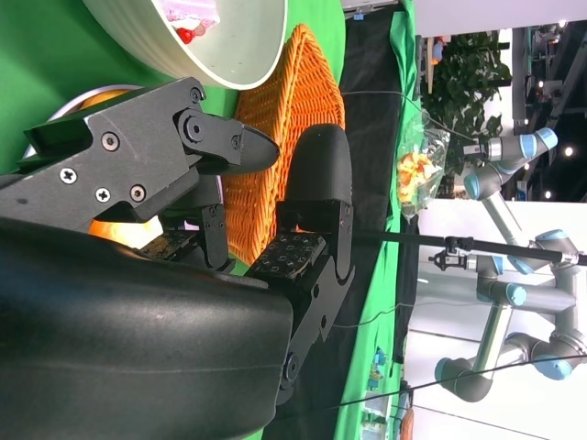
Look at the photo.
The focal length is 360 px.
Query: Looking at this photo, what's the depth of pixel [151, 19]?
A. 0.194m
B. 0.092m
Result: A.
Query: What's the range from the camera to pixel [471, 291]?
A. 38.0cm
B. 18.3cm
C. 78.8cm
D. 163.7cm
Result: D.
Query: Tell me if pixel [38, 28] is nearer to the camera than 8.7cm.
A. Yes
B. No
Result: B.
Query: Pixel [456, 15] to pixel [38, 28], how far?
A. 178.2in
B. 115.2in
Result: B.
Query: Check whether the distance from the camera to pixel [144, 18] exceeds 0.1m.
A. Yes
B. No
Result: A.
